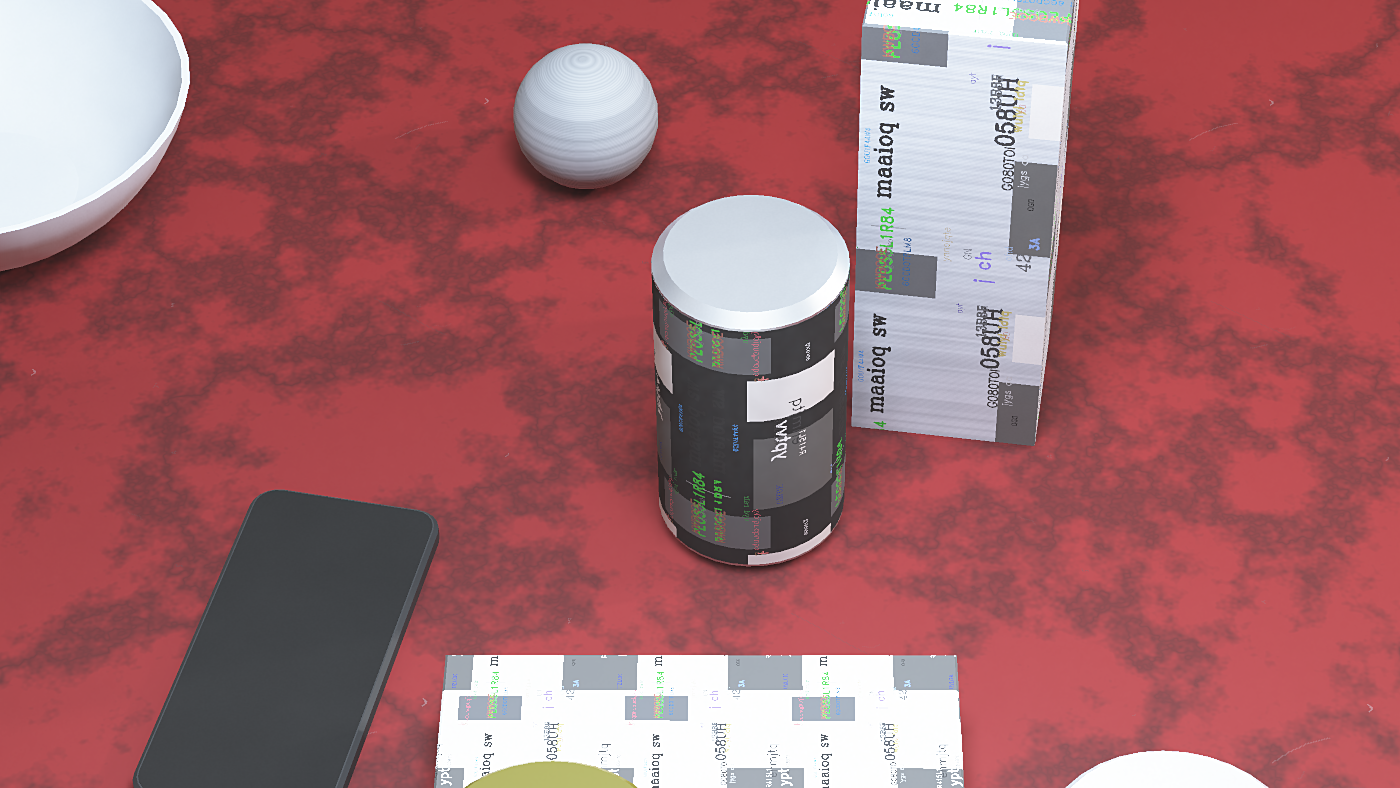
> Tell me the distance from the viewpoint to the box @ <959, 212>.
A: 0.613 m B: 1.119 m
B
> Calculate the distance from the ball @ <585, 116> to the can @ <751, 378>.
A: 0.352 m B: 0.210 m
B
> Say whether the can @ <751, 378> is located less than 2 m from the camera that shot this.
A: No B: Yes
B
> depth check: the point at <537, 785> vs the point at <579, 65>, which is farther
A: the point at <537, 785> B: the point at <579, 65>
B
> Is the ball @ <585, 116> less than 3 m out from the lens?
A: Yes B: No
A
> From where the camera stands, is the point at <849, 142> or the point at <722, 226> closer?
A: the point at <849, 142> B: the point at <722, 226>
B
